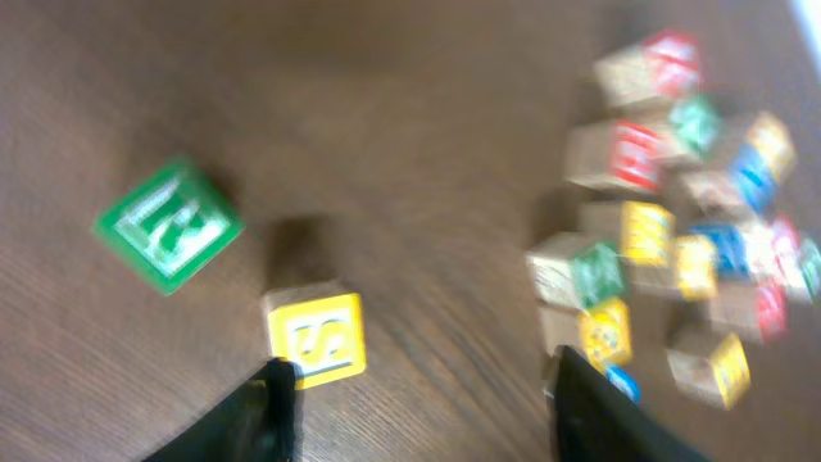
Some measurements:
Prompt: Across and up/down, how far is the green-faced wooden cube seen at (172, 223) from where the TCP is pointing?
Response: Left: 7.3cm / up: 1.8cm

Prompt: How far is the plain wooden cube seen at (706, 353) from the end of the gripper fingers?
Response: About 25.6cm

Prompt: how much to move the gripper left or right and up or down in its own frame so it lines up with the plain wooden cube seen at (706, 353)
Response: Right: 18.8cm / down: 11.3cm

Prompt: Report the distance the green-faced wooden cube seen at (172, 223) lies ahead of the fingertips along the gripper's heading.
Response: About 4.6cm

